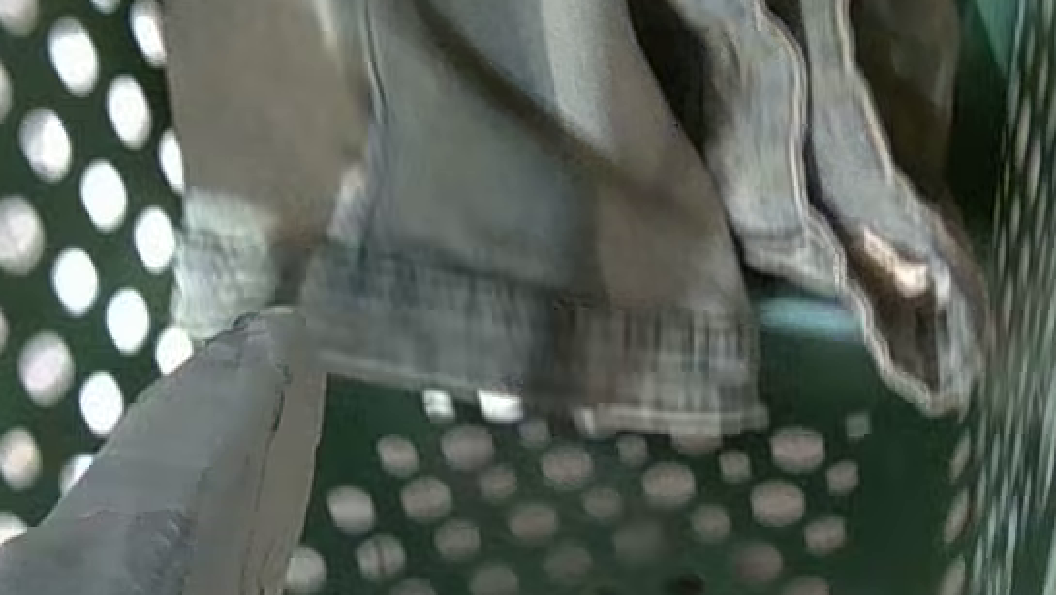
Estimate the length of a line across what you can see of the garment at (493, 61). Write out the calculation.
Real span ≈ 18.6 cm
Edges: (173, 61), (857, 61)
Span in pixels = 857 - 173 = 684 px
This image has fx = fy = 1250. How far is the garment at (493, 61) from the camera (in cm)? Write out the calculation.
Distance from the camera = focal length × real span / span in pixels = 1250 × 18.6 / 684 = 34.0 cm
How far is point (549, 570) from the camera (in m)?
0.398
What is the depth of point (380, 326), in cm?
32.7
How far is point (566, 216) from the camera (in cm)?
33.2
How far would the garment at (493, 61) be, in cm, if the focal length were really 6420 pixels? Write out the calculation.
Distance from the camera = focal length × real span / span in pixels = 6420 × 18.6 / 684 = 174.6 cm
